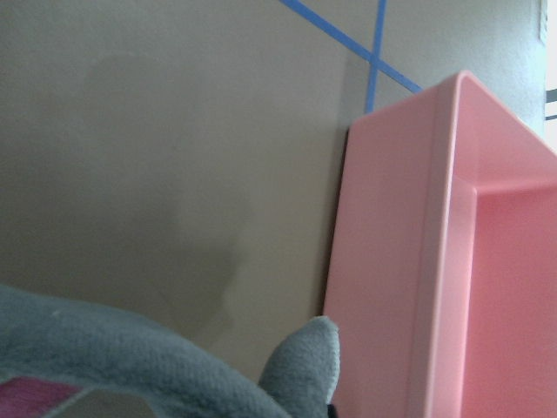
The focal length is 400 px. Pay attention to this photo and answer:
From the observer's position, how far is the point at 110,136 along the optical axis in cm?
22.7

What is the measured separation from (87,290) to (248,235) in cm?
10.4

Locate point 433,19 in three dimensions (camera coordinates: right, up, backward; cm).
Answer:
(16.1, 19.6, -41.9)

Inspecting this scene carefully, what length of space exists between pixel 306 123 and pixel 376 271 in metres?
0.124

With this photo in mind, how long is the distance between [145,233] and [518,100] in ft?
1.663

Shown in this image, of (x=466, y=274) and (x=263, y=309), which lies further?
(x=466, y=274)

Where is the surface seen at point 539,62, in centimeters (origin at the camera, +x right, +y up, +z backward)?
(36.8, 20.6, -56.9)

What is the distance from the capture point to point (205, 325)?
0.253m

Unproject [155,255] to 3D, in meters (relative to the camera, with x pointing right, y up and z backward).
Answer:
(-0.073, -0.028, -0.237)

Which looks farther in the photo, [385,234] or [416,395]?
[385,234]

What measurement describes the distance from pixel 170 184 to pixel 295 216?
0.318 ft

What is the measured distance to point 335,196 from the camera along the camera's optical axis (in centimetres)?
32.2

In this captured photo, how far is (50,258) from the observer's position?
0.206m

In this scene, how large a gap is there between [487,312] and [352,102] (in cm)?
27.0

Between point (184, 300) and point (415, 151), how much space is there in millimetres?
174

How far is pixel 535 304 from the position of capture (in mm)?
401

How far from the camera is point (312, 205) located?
0.308 metres

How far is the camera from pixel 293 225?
0.975ft

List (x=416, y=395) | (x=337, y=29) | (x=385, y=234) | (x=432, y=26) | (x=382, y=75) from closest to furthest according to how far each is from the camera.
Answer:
(x=416, y=395) < (x=385, y=234) < (x=337, y=29) < (x=382, y=75) < (x=432, y=26)

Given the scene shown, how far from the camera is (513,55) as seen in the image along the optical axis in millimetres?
522

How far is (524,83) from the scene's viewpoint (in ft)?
1.757

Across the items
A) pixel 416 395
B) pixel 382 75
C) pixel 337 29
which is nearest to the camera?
pixel 416 395

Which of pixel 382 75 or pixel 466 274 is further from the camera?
pixel 466 274
